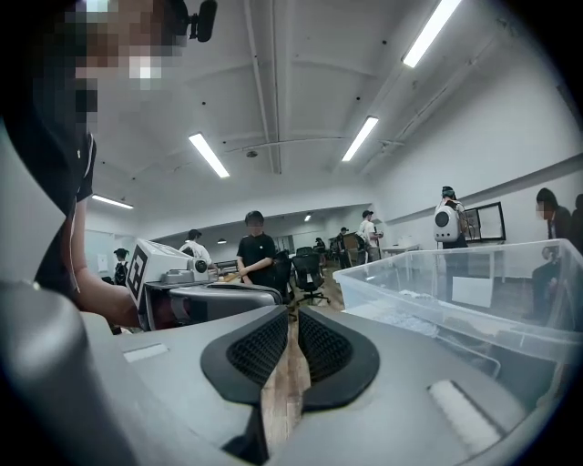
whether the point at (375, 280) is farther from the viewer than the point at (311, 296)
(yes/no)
no
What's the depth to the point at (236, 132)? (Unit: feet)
The distance from the camera to the point at (236, 132) comes out to 8 ft.
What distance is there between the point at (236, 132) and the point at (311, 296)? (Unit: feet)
The point at (236, 132) and the point at (311, 296) sit about 12 ft from each other.
